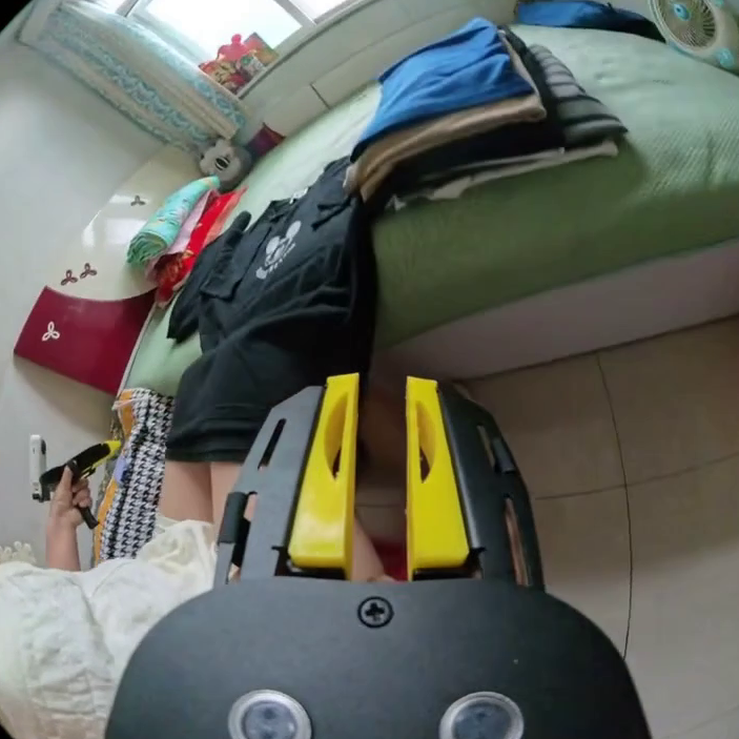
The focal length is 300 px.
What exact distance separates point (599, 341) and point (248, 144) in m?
2.089

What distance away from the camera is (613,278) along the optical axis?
31.5cm

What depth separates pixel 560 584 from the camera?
1.322ft

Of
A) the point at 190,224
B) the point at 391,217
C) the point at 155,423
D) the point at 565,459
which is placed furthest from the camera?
the point at 190,224

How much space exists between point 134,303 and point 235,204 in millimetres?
658

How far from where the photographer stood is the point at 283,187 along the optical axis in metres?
0.772

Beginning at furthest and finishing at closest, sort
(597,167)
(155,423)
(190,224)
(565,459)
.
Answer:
(190,224) → (155,423) → (565,459) → (597,167)

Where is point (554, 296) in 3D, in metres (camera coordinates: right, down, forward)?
(0.271, -0.112, 0.379)

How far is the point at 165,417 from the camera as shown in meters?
0.827

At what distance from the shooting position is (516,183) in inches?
10.42

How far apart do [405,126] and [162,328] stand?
1.141 meters

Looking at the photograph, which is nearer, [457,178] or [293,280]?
[457,178]

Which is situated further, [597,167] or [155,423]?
[155,423]

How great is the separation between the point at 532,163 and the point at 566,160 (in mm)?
39

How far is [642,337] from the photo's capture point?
0.469 meters

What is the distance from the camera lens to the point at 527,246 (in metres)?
0.275

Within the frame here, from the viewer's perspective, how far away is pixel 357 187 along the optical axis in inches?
13.52

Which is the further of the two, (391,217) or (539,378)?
(539,378)

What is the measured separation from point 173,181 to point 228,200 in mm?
572

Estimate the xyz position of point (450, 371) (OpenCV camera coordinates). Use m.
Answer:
(0.183, 0.003, 0.655)

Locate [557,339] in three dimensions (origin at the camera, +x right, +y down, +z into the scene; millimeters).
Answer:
(364, -65, 503)

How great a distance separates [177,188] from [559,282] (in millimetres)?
1970

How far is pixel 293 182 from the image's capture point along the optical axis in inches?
28.72
